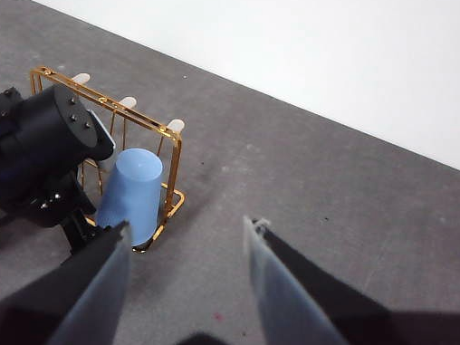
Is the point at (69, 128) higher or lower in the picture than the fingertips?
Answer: Higher.
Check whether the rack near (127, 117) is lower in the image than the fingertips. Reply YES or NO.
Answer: NO.
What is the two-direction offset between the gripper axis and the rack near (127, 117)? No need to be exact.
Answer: Left: 3 in and down: 3 in.
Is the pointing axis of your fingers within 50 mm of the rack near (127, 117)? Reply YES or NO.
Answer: NO.
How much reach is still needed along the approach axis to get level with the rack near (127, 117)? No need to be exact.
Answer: About 14 in.
